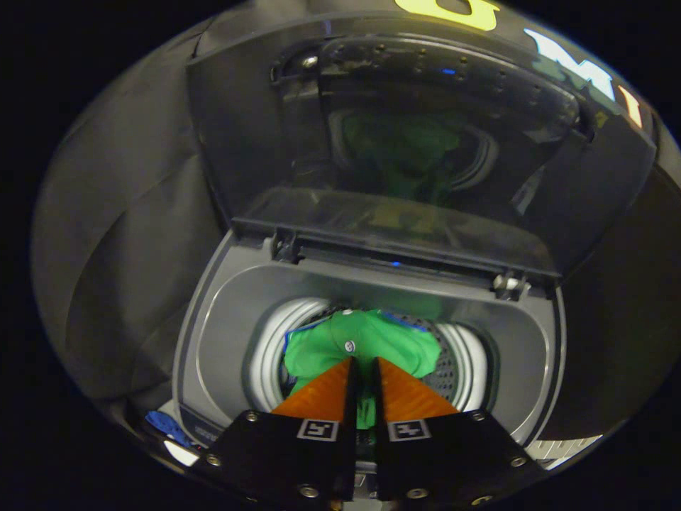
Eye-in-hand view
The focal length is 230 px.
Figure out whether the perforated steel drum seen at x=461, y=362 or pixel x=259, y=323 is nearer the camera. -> the perforated steel drum seen at x=461, y=362
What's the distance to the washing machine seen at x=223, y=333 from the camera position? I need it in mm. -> roughly 200 mm
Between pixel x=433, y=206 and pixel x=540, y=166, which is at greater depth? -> pixel x=433, y=206
